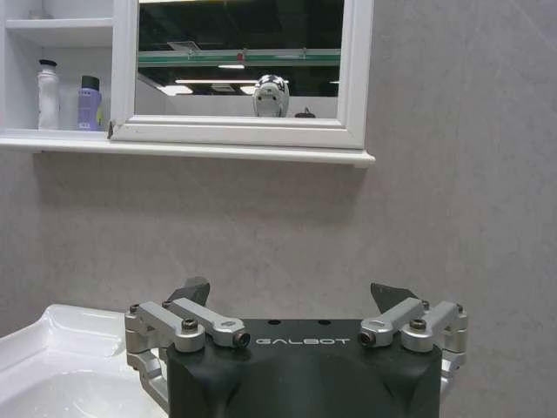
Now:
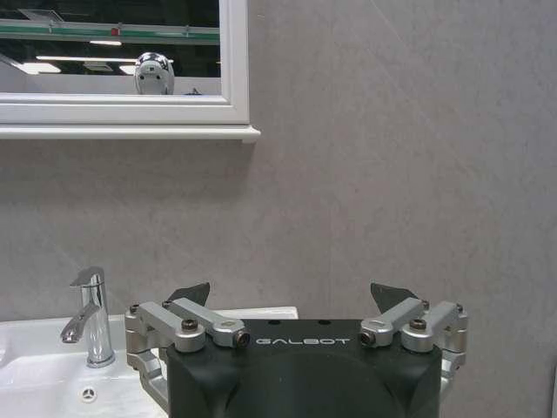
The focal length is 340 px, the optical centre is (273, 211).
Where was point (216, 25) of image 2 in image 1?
[334, 46]
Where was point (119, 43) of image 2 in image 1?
[242, 66]
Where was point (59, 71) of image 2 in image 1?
[191, 93]
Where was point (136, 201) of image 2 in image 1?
[243, 218]
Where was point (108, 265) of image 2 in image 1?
[212, 276]
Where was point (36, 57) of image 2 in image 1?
[176, 81]
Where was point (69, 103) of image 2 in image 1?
[194, 124]
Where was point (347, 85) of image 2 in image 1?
[480, 108]
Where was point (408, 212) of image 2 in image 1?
[551, 261]
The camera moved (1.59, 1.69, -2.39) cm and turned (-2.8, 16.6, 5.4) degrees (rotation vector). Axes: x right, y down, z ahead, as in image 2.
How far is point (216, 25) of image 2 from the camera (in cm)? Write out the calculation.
Same point in image 1: (334, 46)
Lens distortion: small
With the camera's turn undone = (334, 46) rotated by (2.8, -16.6, -5.4) degrees = (218, 25)
Shift in x = 218 - 216 = 2 px, too small to triangulate
Depth: about 59.6 cm
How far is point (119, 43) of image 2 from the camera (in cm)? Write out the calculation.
Same point in image 1: (242, 66)
Lens distortion: small
With the camera's turn undone = (242, 66) rotated by (2.8, -16.6, -5.4) degrees = (119, 42)
Shift in y = 42 - 43 = -1 px, too small to triangulate
Depth: about 59.0 cm
